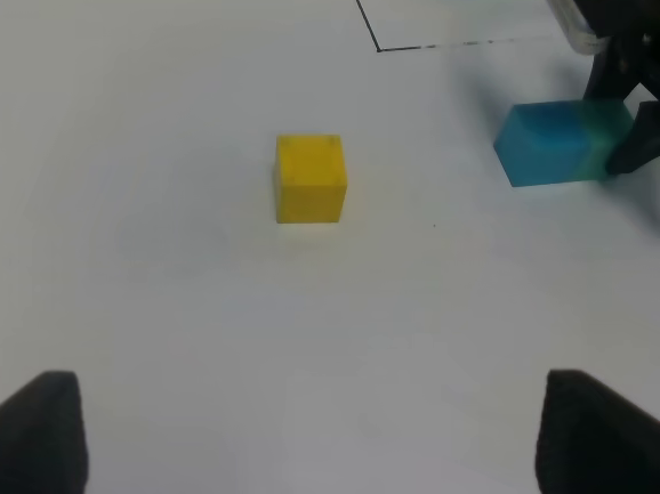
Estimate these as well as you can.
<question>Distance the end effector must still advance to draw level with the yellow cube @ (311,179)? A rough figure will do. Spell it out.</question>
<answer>two hundred eighty-seven millimetres</answer>
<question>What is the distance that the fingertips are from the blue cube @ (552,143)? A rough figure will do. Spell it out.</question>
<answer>three hundred sixty-nine millimetres</answer>
